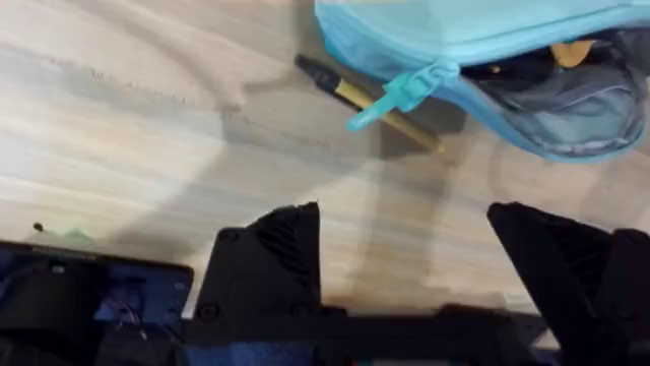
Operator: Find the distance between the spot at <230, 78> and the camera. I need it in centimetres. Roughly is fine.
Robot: The spot at <230, 78> sits about 24 cm away.
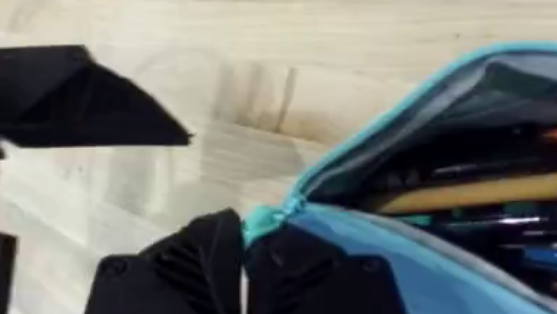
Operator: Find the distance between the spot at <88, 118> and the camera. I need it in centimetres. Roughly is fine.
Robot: The spot at <88, 118> sits about 25 cm away.
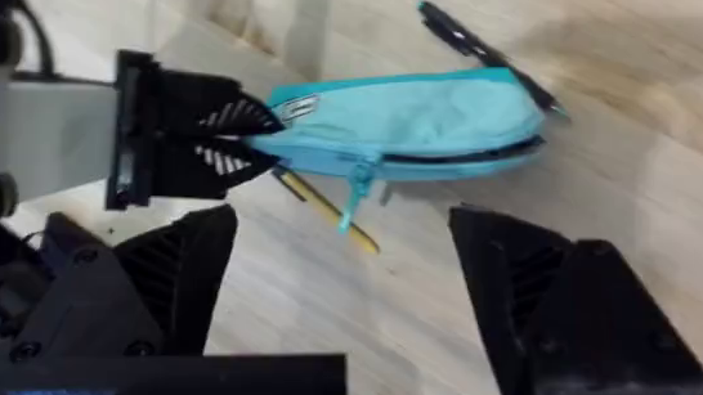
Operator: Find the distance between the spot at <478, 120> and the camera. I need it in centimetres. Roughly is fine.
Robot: The spot at <478, 120> sits about 31 cm away.
